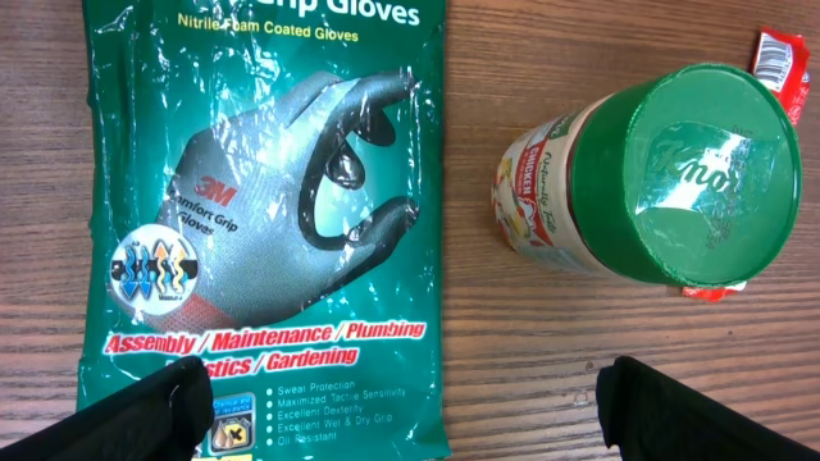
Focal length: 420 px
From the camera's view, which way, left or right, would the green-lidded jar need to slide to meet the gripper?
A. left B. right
A
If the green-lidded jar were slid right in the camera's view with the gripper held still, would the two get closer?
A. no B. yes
A
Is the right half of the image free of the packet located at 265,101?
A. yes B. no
A
